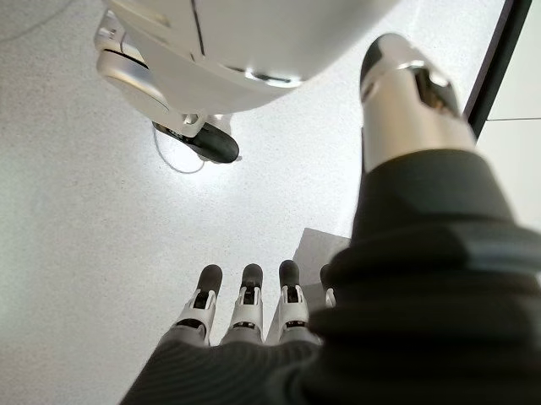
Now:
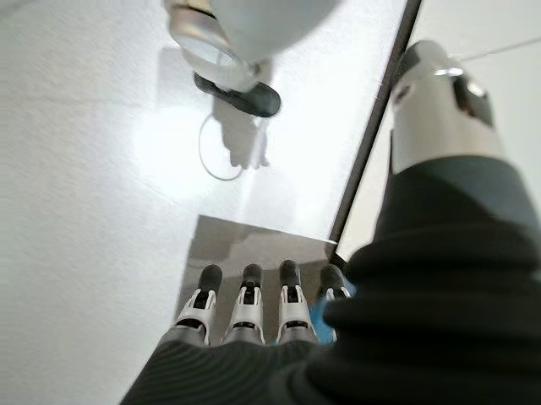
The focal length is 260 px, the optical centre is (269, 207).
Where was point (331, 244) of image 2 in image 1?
hidden
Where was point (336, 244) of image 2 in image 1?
hidden
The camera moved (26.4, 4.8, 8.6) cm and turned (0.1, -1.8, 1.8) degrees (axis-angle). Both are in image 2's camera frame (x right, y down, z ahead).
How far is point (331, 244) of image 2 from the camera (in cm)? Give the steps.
Match in image 1: hidden, so can't triangulate
Depth by eye: about 64.4 cm
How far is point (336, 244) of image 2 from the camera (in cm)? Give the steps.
Match in image 1: hidden, so can't triangulate
Depth by eye: about 64.7 cm
